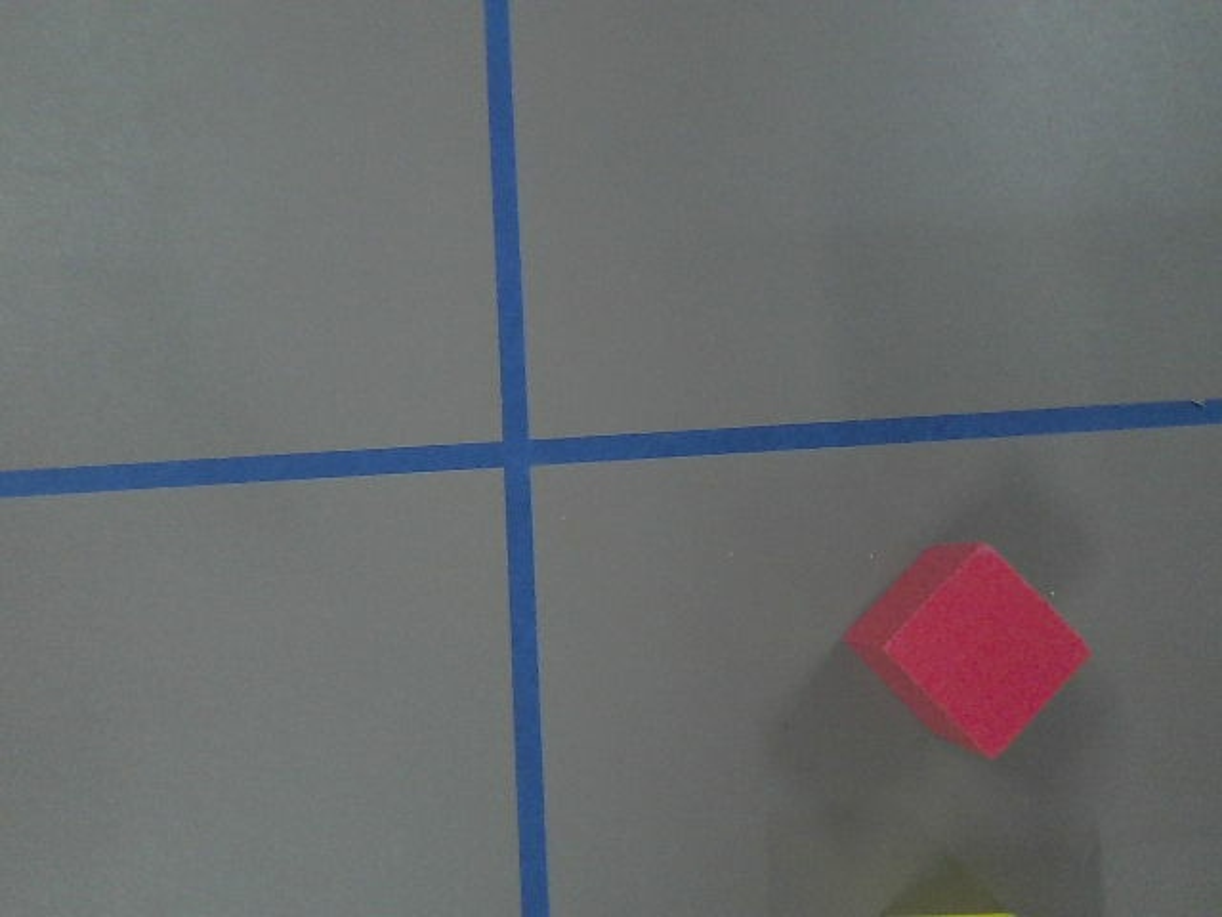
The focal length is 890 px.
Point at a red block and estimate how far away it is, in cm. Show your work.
Pixel: (965, 640)
Endpoints: (901, 577), (1036, 712)
Apparent span = √((1036 - 901)² + (712 - 577)²) = 191 px
True span ≈ 6.2 cm
Depth = focal length × true span / apparent span = 890 × 6.2 / 191 = 28.9 cm
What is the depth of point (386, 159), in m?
0.353
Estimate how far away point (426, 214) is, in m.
0.351
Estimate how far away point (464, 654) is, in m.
0.335
